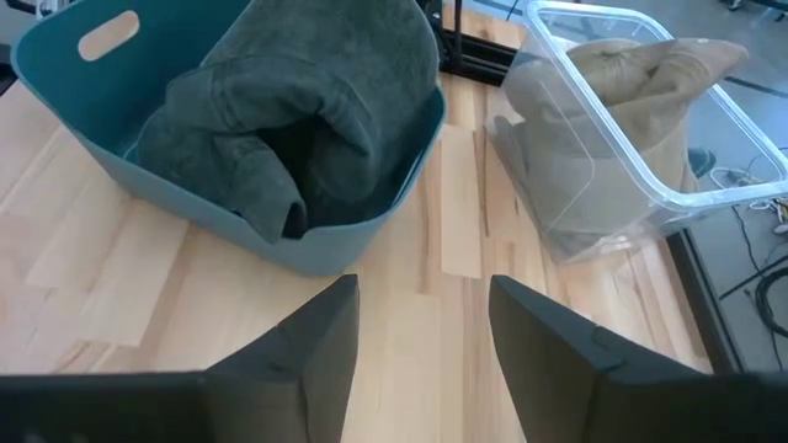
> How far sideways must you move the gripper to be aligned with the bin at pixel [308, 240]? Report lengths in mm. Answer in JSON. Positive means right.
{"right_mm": -69}
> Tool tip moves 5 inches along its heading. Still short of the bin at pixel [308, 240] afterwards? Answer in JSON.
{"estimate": true}
